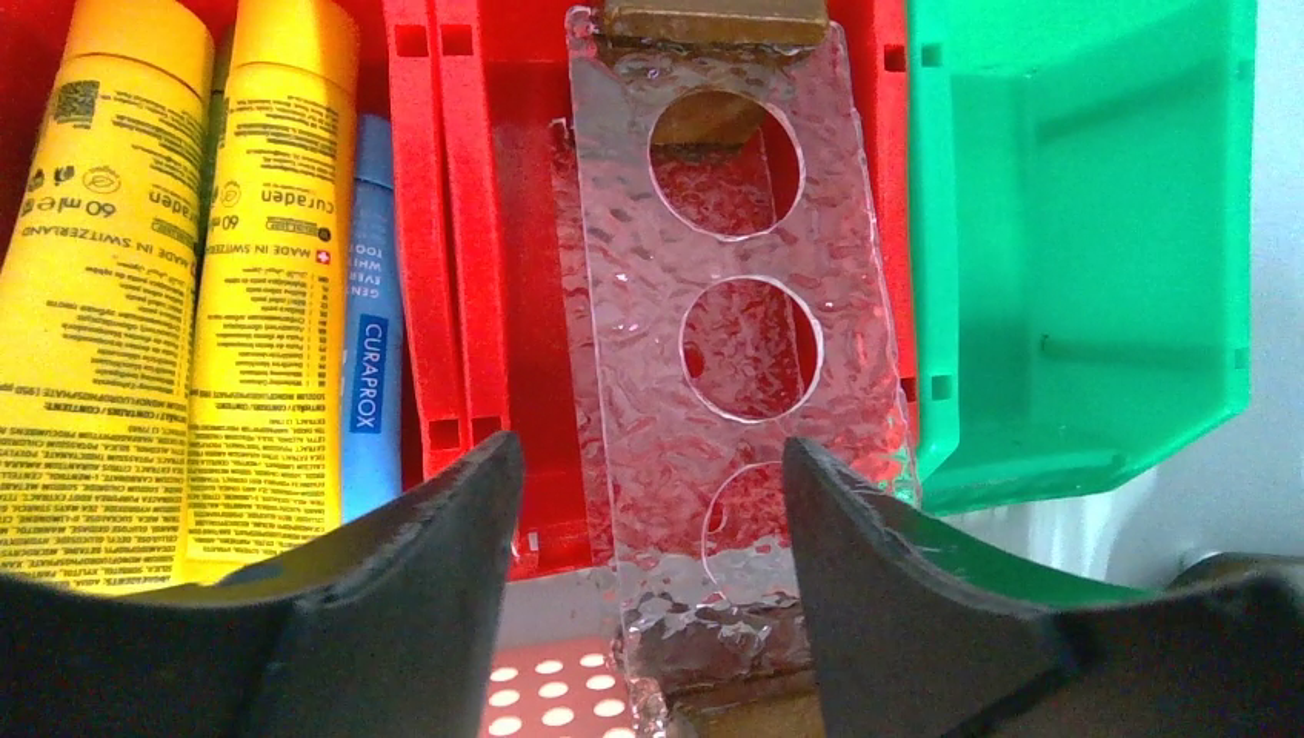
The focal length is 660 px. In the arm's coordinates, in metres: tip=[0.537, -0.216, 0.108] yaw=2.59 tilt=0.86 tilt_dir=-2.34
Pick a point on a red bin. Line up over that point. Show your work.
Red bin: pixel (538, 231)
Where the gripper would land: (649, 454)
Offset right in the picture ≈ -0.018 m
Offset up in the picture ≈ 0.064 m
Picture right, in the arm's axes = (cos(yaw), sin(yaw)) = (cos(2.59), sin(2.59)) = (-0.852, 0.524)
Picture up, in the arm's axes = (-sin(yaw), cos(yaw)) = (-0.524, -0.852)
Move = offset right * picture right + offset up * picture up = -0.018 * (-0.852, 0.524) + 0.064 * (-0.524, -0.852) = (-0.018, -0.064) m
New position = tip + move = (0.537, -0.216) + (-0.018, -0.064) = (0.519, -0.280) m
Distance to move = sqrt((-0.018)^2 + (-0.064)^2) = 0.066 m
Already lined up (within 0.02 m)? 0.066 >= 0.02, so no
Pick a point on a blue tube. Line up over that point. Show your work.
Blue tube: pixel (374, 308)
Where the gripper would land: (649, 454)
Offset right in the picture ≈ -0.066 m
Offset up in the picture ≈ 0.035 m
Picture right, in the arm's axes = (cos(yaw), sin(yaw)) = (cos(2.59), sin(2.59)) = (-0.852, 0.524)
Picture up, in the arm's axes = (-sin(yaw), cos(yaw)) = (-0.524, -0.852)
Move = offset right * picture right + offset up * picture up = -0.066 * (-0.852, 0.524) + 0.035 * (-0.524, -0.852) = (0.038, -0.064) m
New position = tip + move = (0.537, -0.216) + (0.038, -0.064) = (0.575, -0.280) m
Distance to move = sqrt(0.038^2 + (-0.064)^2) = 0.074 m
Already lined up (within 0.02 m)? 0.074 >= 0.02, so no
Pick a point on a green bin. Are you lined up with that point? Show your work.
Green bin: pixel (1077, 231)
Where the gripper would land: (649, 454)
Offset right in the picture ≈ 0.186 m
Offset up in the picture ≈ 0.068 m
Picture right, in the arm's axes = (cos(yaw), sin(yaw)) = (cos(2.59), sin(2.59)) = (-0.852, 0.524)
Picture up, in the arm's axes = (-sin(yaw), cos(yaw)) = (-0.524, -0.852)
Move = offset right * picture right + offset up * picture up = 0.186 * (-0.852, 0.524) + 0.068 * (-0.524, -0.852) = (-0.194, 0.040) m
New position = tip + move = (0.537, -0.216) + (-0.194, 0.040) = (0.343, -0.176) m
Distance to move = sqrt((-0.194)^2 + 0.040^2) = 0.198 m
Lined up (within 0.02 m)? 0.198 >= 0.02, so no
